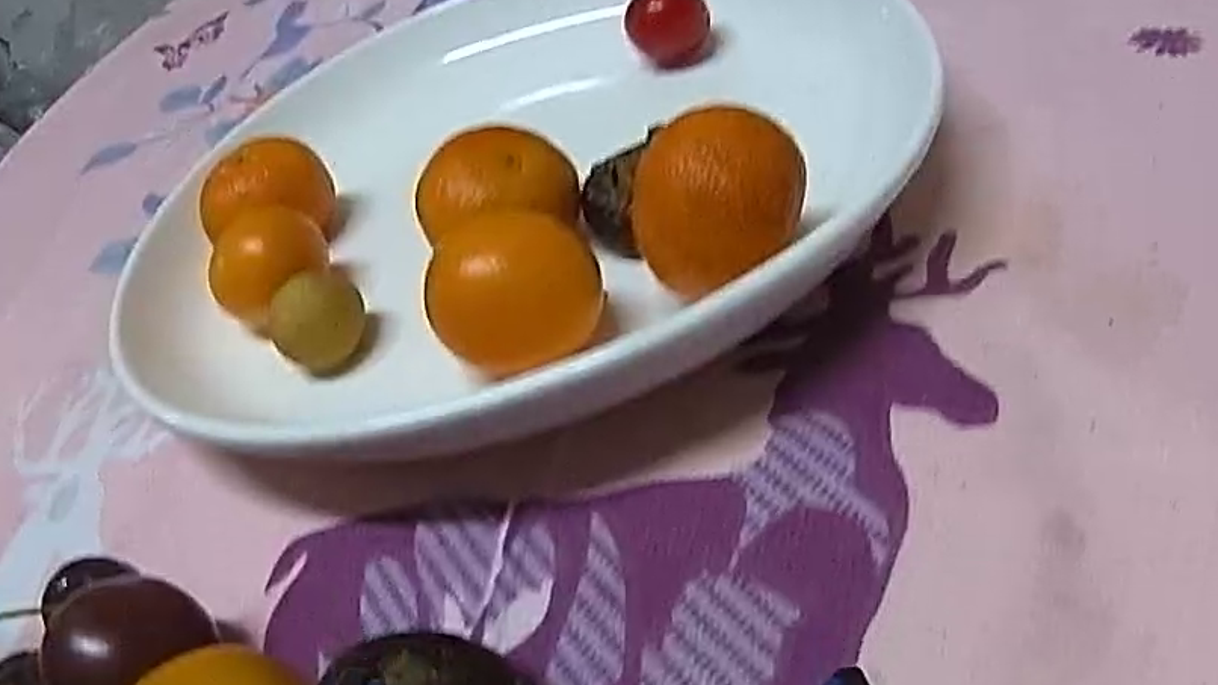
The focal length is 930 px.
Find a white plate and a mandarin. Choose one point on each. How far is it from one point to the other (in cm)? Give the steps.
White plate: pixel (824, 49), depth ≈ 27.0 cm
Mandarin: pixel (513, 280), depth ≈ 19.3 cm
Offset across the image ≈ 12.7 cm
Depth offset = 27.0 - 19.3 = 7.7 cm
Total distance = √(offset across the image² + depth offset²) = √(12.7² + 7.7²) = 14.9 cm
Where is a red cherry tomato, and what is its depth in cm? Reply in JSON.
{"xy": [664, 20], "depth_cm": 28.8}
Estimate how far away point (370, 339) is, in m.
0.248
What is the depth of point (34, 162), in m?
0.499
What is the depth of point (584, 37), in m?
0.330
